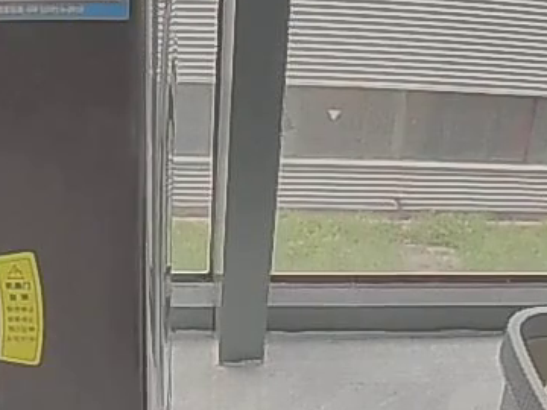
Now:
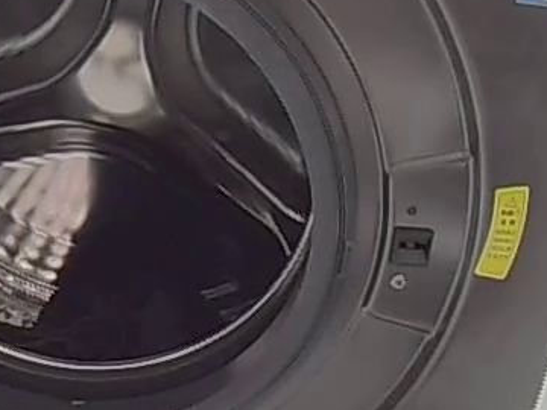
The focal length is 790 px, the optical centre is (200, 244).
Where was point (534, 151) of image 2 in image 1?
[27, 205]
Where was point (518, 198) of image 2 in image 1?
[23, 266]
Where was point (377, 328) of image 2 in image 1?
out of view
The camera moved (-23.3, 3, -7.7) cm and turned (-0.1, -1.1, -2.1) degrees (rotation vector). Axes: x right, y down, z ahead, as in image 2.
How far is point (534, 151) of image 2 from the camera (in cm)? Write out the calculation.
In image 1: (27, 205)
Lens distortion: too large to triangulate
Depth ~ 38.7 cm
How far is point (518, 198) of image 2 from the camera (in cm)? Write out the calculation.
In image 1: (23, 266)
Lens distortion: too large to triangulate
Depth ~ 39.9 cm
